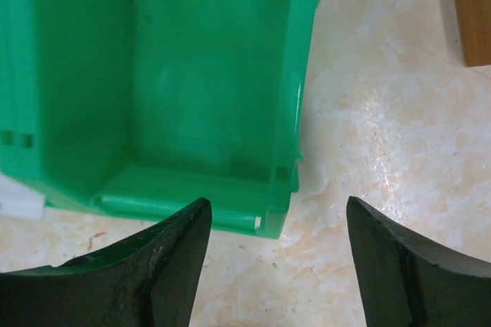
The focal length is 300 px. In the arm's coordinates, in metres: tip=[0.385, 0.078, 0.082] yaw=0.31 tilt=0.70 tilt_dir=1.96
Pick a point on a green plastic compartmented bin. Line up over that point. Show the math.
Green plastic compartmented bin: at (148, 80)
Going straight down, the gripper lands at: (279, 201)
Error right in the image ≈ -0.091 m
Error up in the image ≈ 0.065 m
Image right, in the arm's axes = (cos(yaw), sin(yaw)) = (cos(0.31), sin(0.31)) = (0.952, 0.305)
Image up, in the arm's axes = (-sin(yaw), cos(yaw)) = (-0.305, 0.952)
Move = error right · image right + error up · image up = -0.091 · (0.952, 0.305) + 0.065 · (-0.305, 0.952) = (-0.106, 0.034) m
Goal = tip + move = (0.385, 0.078) + (-0.106, 0.034) = (0.279, 0.112) m
Distance to move = √((-0.106)² + 0.034²) = 0.111 m
Lined up already (within 0.02 m)? 0.111 ≥ 0.02, so no
